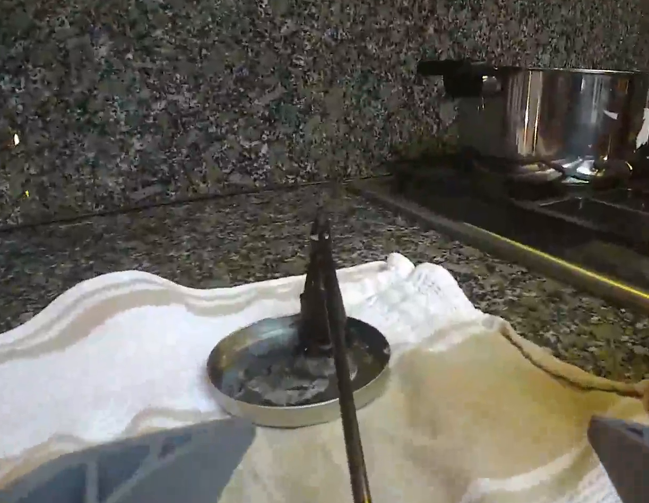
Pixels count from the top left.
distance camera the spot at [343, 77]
approx. 0.615 meters

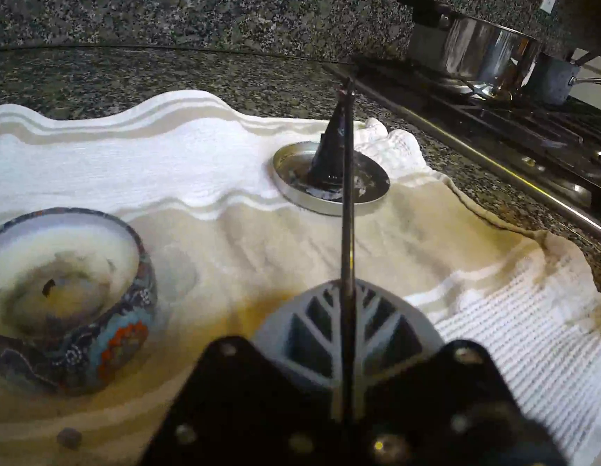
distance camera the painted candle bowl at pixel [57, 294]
approx. 0.109 meters

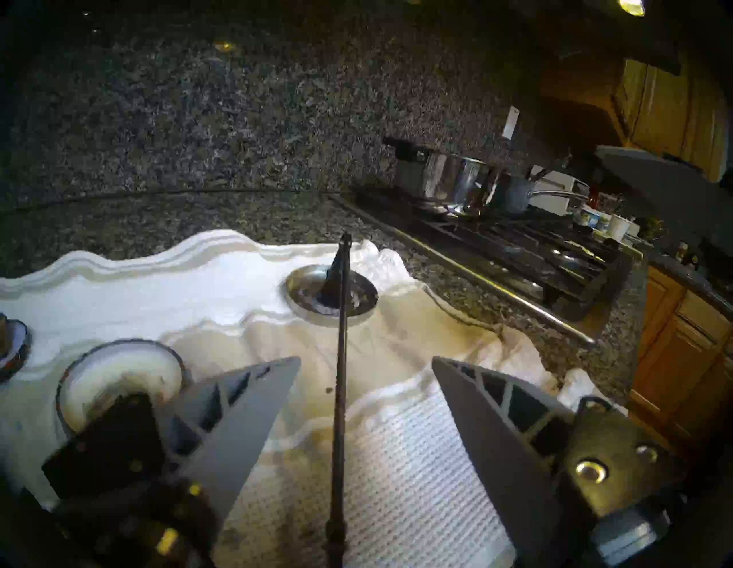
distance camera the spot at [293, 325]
approx. 0.205 meters

